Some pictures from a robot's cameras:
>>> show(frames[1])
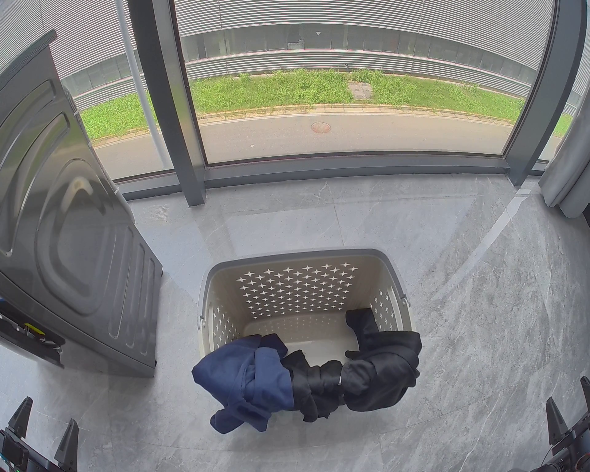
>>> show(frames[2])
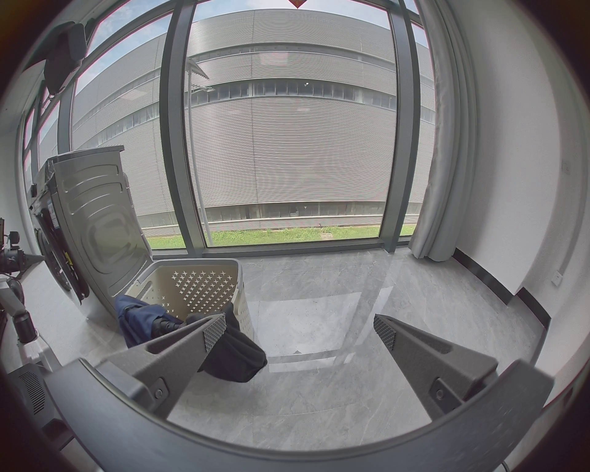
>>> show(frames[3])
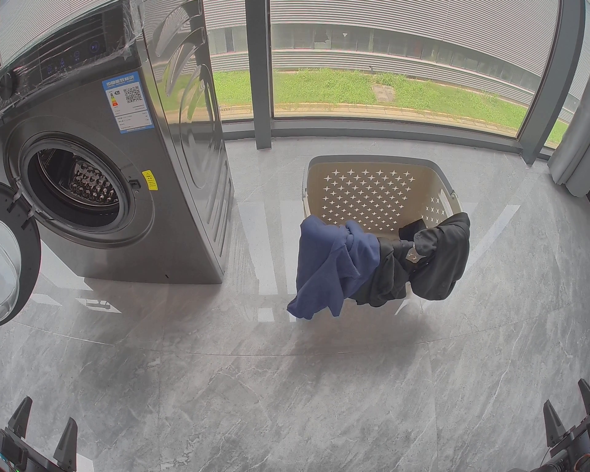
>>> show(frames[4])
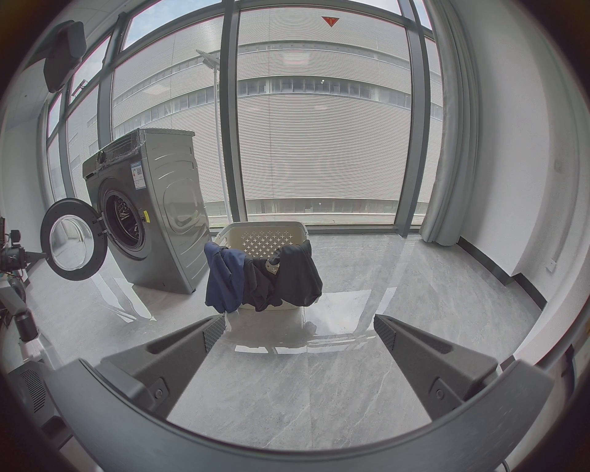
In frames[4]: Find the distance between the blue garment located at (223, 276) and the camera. 52.5 cm.
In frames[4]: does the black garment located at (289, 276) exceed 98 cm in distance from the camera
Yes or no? No.
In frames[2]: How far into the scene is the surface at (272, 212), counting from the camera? 109.8 cm.
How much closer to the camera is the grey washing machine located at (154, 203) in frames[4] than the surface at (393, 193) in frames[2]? 53.5 cm.
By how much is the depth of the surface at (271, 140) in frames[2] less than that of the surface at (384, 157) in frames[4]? 27.7 cm.
